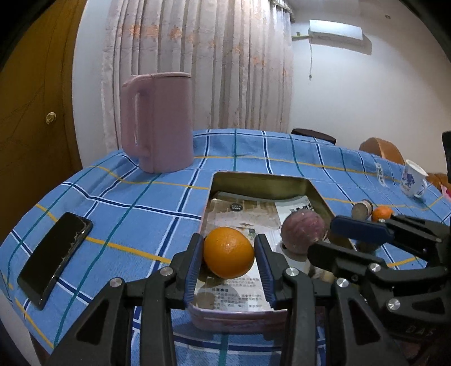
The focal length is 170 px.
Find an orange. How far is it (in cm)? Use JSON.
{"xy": [228, 252], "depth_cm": 10.8}
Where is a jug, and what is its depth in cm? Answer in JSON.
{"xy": [158, 124], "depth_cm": 30.5}
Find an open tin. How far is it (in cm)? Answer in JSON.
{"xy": [258, 180], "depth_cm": 25.9}
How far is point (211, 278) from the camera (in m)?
0.151
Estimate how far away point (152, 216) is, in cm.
22.4
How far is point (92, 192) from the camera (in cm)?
24.9
